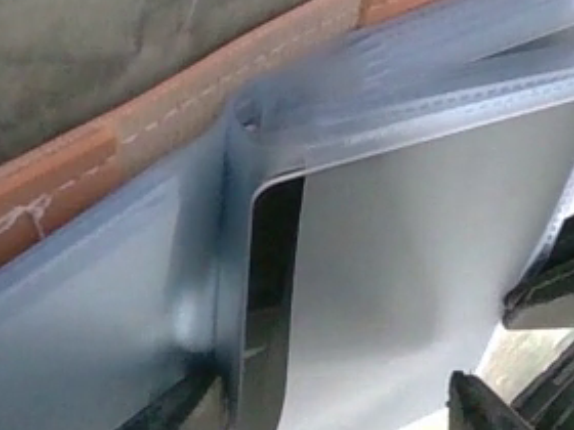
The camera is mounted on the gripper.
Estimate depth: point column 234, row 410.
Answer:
about 5.6 inches
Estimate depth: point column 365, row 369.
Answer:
about 6.0 inches
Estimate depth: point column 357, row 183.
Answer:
about 4.6 inches
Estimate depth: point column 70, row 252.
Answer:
about 4.0 inches
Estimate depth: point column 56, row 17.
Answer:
about 3.4 inches
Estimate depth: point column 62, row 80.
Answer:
about 3.7 inches
